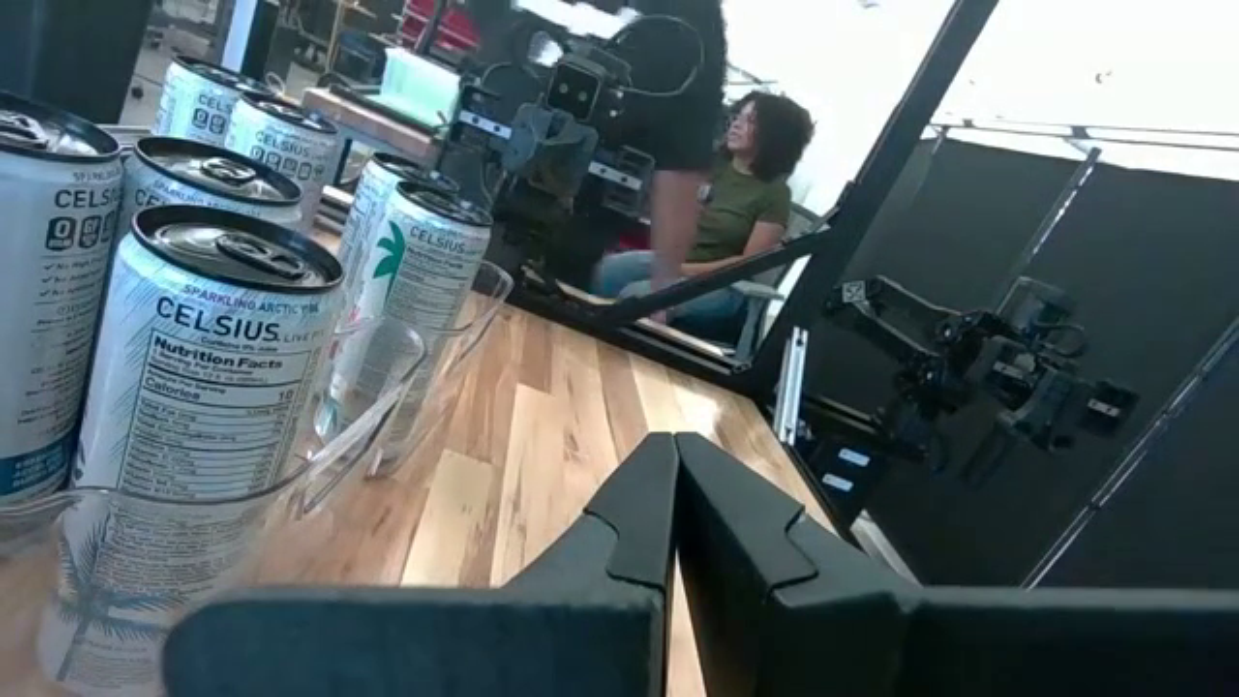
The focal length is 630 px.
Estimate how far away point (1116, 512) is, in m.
1.919
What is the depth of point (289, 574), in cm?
28.0
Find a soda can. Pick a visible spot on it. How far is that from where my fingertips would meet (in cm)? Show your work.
Where the fingertips would meet: at (681, 463), depth: about 11.0 cm
Soda can: at (179, 171), depth: about 20.2 cm
Forward = object depth - fingertip depth = 20.2 - 11.0 = 9.2 cm
Right of the fingertips: about -15.5 cm
Down from the fingertips: about -7.8 cm
Total distance = sqrt(forward^2 + right^2 + down^2) = sqrt(9.2^2 + (-15.5)^2 + (-7.8)^2) = 19.6 cm
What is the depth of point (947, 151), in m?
3.292
